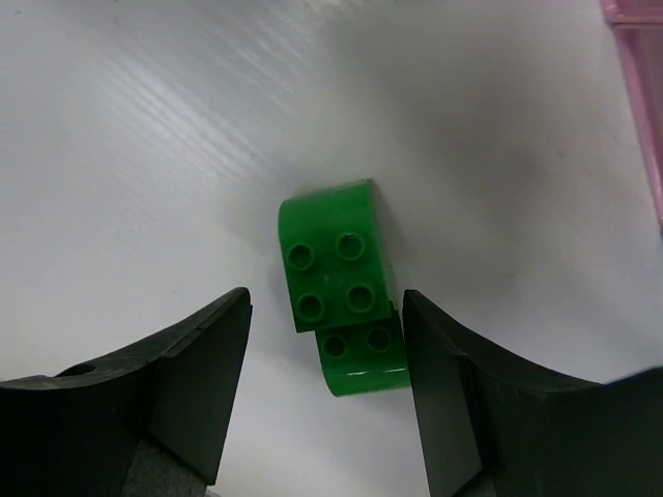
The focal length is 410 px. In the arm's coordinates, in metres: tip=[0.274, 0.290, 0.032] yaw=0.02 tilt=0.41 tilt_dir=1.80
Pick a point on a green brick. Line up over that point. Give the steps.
Green brick: at (335, 264)
Where the gripper would land: (324, 297)
Offset right in the image ≈ 0.005 m
Offset up in the image ≈ 0.021 m
Image right, in the arm's axes = (cos(yaw), sin(yaw)) = (cos(0.02), sin(0.02)) = (1.000, 0.020)
Image up, in the arm's axes = (-sin(yaw), cos(yaw)) = (-0.020, 1.000)
Move = offset right × image right + offset up × image up = 0.005 × (1.000, 0.020) + 0.021 × (-0.020, 1.000) = (0.005, 0.021) m
Target = tip + move = (0.274, 0.290) + (0.005, 0.021) = (0.279, 0.311) m
Distance to move = √(0.005² + 0.021²) = 0.022 m
Lined up before moving (within 0.02 m)? 0.022 ≥ 0.02, so no
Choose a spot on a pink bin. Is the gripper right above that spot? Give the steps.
Pink bin: at (636, 20)
Where the gripper would land: (324, 297)
Offset right in the image ≈ 0.084 m
Offset up in the image ≈ 0.089 m
Image right, in the arm's axes = (cos(yaw), sin(yaw)) = (cos(0.02), sin(0.02)) = (1.000, 0.020)
Image up, in the arm's axes = (-sin(yaw), cos(yaw)) = (-0.020, 1.000)
Move = offset right × image right + offset up × image up = 0.084 × (1.000, 0.020) + 0.089 × (-0.020, 1.000) = (0.082, 0.091) m
Target = tip + move = (0.274, 0.290) + (0.082, 0.091) = (0.356, 0.381) m
Distance to move = √(0.082² + 0.091²) = 0.122 m
Lined up (within 0.02 m)? 0.122 ≥ 0.02, so no
